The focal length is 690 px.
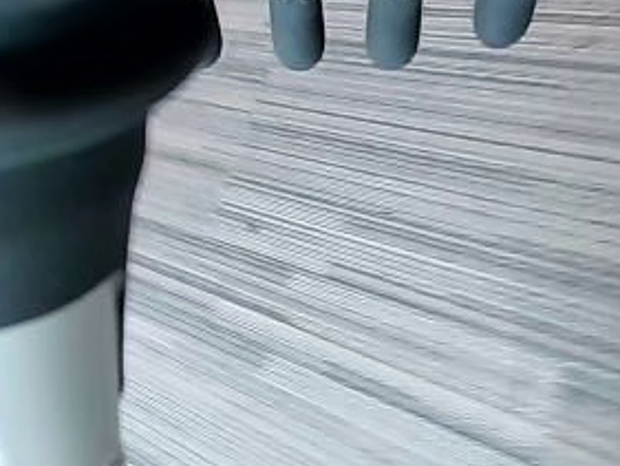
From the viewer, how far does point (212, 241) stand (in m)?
0.841

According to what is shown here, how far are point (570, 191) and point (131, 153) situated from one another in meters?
0.636

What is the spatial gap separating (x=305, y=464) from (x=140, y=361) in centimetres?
25.6

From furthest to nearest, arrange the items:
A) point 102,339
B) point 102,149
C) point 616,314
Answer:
point 616,314 → point 102,339 → point 102,149

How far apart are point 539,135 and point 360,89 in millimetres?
208

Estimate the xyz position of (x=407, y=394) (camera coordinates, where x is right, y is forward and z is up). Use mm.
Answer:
(92, 684, -154)

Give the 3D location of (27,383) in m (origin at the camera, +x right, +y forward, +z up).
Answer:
(-0.032, 0.077, -0.017)

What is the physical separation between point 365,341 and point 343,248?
102 millimetres

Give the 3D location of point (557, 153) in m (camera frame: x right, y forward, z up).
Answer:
(0.230, 0.666, 0.075)

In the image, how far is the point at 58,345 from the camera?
0.249ft

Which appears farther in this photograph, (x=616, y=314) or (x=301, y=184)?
(x=301, y=184)

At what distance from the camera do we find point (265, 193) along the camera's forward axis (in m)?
0.820

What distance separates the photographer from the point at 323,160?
2.604ft

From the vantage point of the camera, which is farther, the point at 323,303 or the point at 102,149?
the point at 323,303

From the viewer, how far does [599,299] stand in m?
0.623

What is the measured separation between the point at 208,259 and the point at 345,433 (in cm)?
26.4

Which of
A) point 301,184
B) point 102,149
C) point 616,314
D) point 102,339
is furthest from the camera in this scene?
point 301,184

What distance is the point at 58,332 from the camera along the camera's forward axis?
74 mm

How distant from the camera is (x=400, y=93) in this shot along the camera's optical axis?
76.4 centimetres

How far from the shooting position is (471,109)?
71.9 centimetres

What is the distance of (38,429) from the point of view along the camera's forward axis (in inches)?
3.38

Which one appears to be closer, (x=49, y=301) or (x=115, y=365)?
(x=49, y=301)

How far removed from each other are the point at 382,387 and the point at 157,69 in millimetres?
659
